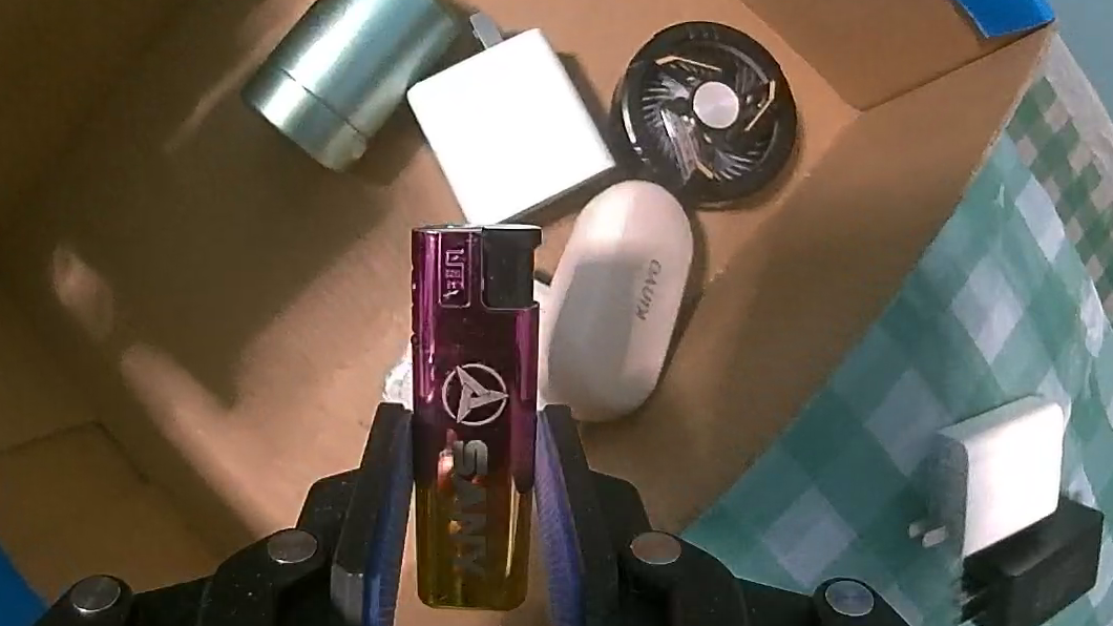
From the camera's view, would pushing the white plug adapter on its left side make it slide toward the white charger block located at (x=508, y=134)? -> No
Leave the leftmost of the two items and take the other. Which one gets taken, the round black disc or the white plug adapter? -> The white plug adapter
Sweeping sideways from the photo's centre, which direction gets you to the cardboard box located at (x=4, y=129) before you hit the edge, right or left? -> Left
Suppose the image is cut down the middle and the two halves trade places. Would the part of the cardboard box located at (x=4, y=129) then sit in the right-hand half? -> Yes
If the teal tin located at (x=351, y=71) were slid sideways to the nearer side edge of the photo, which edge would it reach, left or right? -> Left
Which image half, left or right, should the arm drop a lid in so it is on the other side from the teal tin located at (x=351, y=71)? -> Right
